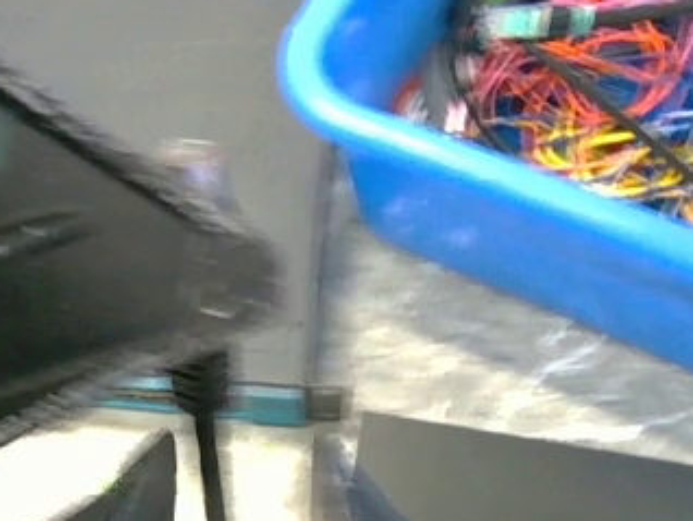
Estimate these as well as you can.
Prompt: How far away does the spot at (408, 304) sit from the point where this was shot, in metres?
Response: Approx. 0.444 m

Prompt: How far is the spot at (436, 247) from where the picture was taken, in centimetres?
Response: Approx. 43.3 cm

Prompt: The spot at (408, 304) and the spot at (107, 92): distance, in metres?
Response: Approx. 0.192 m

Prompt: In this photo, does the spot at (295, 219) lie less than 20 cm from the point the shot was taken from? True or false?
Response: False

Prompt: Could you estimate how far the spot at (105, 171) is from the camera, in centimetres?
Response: Approx. 10.9 cm

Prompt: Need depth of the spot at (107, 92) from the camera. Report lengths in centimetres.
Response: Approx. 45.2 cm

